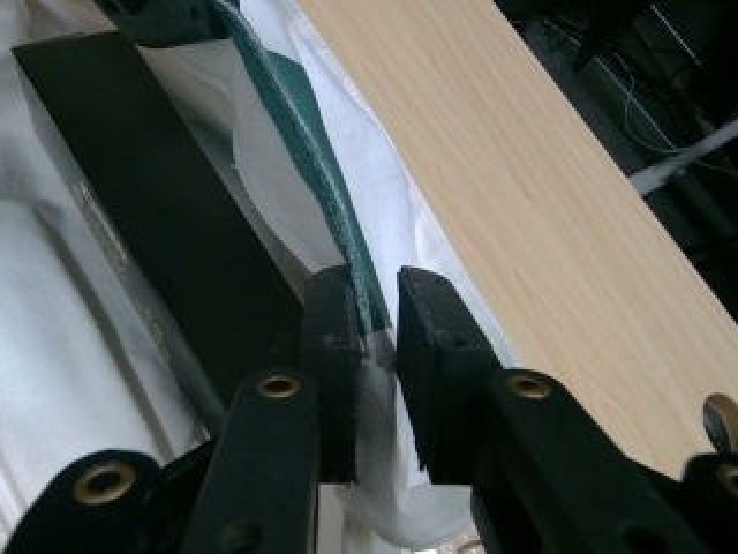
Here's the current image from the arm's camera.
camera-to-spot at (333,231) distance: 10.2 cm.
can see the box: Yes.
